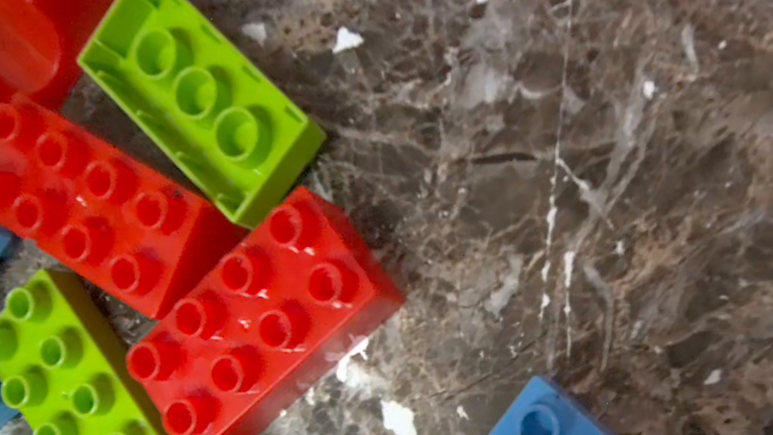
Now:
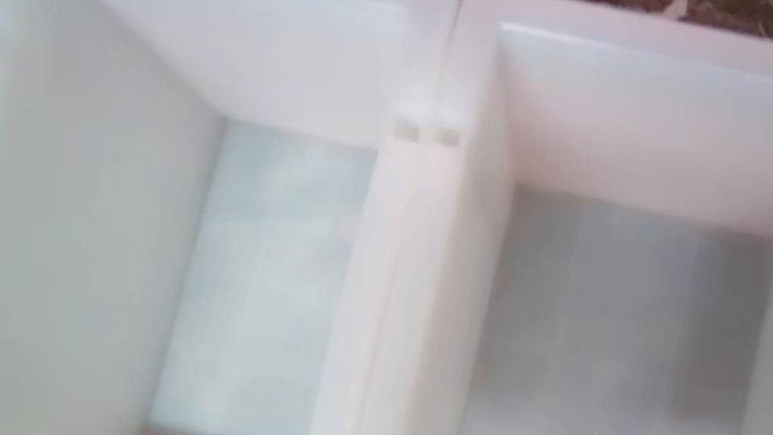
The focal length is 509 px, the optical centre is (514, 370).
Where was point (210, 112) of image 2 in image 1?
out of view
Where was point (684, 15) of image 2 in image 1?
out of view
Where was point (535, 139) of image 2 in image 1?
out of view
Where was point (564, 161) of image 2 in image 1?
out of view
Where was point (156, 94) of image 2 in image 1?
out of view
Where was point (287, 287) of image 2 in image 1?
out of view
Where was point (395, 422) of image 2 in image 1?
out of view
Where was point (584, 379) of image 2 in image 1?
out of view
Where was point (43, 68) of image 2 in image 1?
out of view
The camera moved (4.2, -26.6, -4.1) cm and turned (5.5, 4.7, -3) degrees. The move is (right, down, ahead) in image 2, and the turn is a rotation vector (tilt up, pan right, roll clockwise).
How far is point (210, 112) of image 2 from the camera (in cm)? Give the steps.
Match in image 1: out of view, so can't triangulate
Depth by eye: about 19.1 cm
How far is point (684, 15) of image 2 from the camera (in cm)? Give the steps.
Match in image 1: out of view, so can't triangulate
Depth by eye: about 19.6 cm
